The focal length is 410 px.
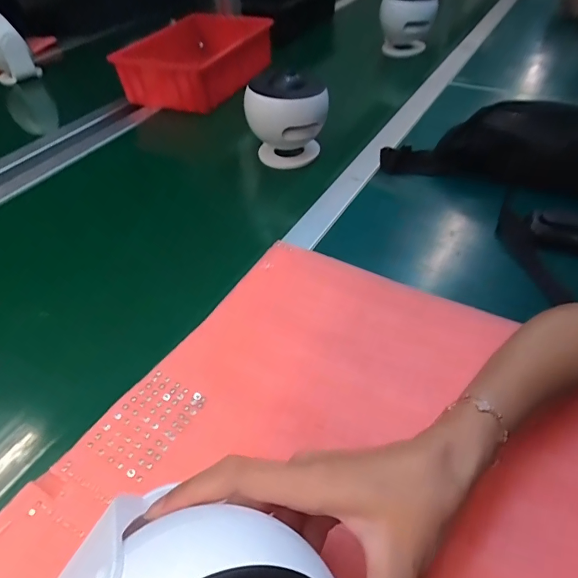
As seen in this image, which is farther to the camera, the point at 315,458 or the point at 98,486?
the point at 98,486

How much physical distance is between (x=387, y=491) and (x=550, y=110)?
0.54 metres

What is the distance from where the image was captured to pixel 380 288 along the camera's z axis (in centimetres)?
41.3

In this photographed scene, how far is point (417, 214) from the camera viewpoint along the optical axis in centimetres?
52.7

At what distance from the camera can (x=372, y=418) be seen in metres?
0.32

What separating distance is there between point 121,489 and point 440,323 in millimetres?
295

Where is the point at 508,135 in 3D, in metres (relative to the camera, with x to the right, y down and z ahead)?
(0.290, -0.203, 0.546)

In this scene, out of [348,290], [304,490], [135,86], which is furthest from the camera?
[135,86]

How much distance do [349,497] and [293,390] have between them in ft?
0.52

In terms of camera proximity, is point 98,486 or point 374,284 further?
point 374,284

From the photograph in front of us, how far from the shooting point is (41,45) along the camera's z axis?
115.8cm

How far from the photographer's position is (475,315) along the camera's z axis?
385 millimetres

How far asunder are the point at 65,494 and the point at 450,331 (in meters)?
0.33

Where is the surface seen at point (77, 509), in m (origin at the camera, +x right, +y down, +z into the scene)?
(-0.147, 0.153, 0.287)

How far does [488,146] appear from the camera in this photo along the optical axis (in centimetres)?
55.7

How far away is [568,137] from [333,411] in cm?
51.3

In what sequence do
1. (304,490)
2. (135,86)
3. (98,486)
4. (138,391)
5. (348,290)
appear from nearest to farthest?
1. (304,490)
2. (98,486)
3. (138,391)
4. (348,290)
5. (135,86)

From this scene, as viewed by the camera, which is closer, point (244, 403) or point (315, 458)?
point (315, 458)

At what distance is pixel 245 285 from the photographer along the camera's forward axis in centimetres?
42.4

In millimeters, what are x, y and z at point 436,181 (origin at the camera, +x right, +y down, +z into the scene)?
(197, -144, 553)

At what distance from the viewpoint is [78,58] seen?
120.1 centimetres

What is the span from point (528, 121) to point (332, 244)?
29.5cm

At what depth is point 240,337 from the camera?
0.38 meters
